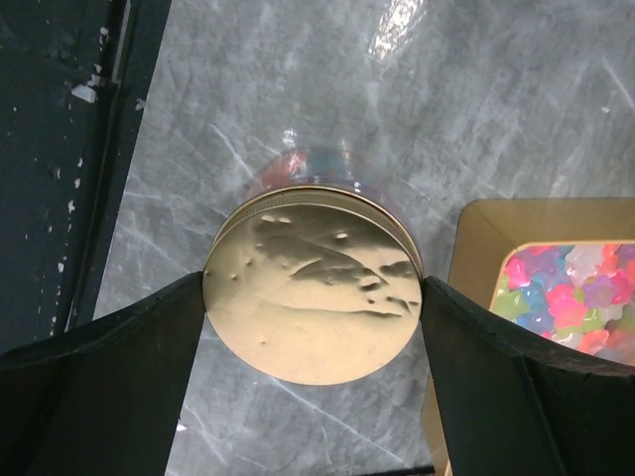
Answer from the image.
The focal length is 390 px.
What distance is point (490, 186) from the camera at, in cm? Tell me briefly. Point (490, 186) sits about 20.7 centimetres away.
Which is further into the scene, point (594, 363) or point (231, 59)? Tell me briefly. I think point (231, 59).
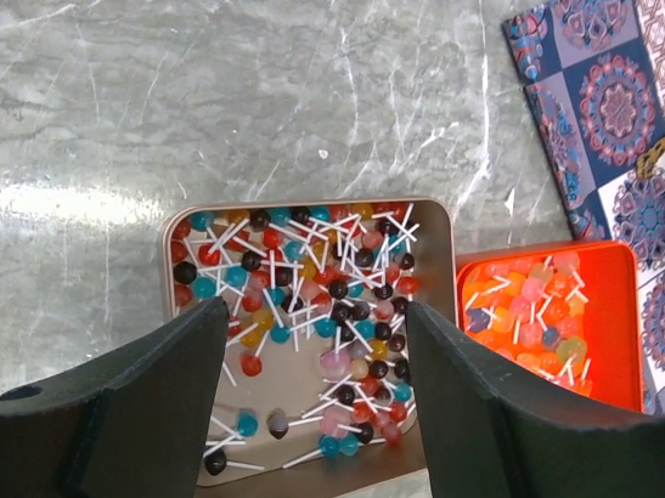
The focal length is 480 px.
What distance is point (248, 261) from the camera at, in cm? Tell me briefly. Point (248, 261) sits about 30.8 centimetres away.
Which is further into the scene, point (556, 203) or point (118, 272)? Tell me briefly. I think point (556, 203).
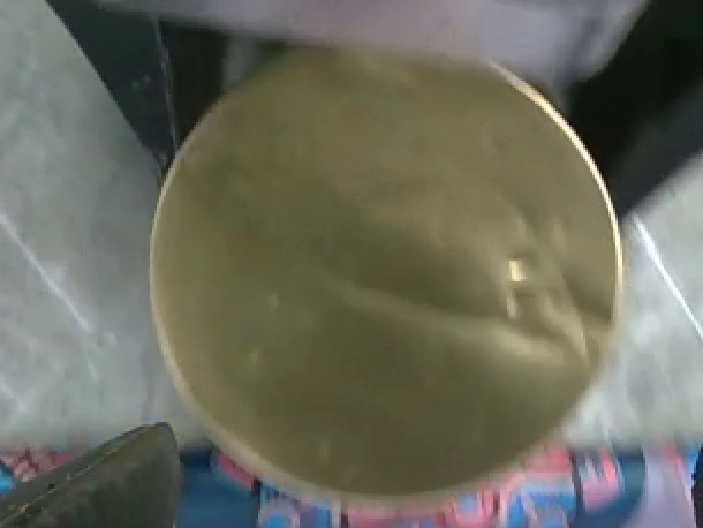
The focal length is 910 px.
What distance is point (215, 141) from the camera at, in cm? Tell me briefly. Point (215, 141) sits about 15.4 centimetres away.
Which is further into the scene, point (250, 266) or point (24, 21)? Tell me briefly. I think point (24, 21).
